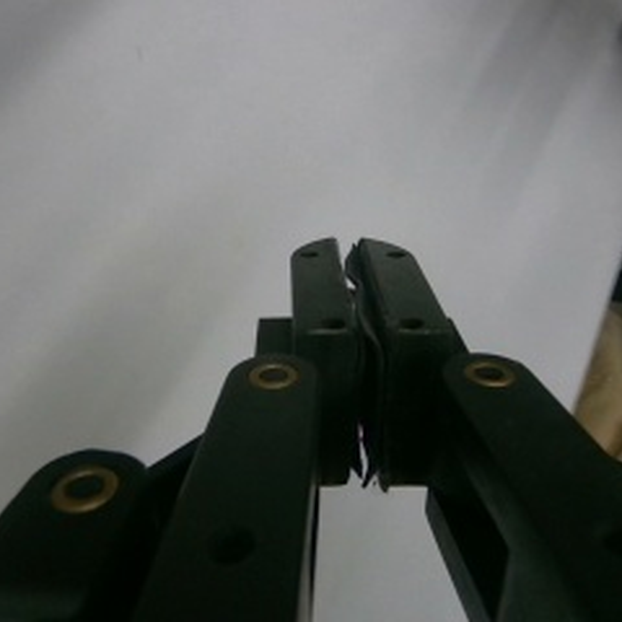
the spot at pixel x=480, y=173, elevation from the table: 0.0 cm
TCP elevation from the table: 8.0 cm
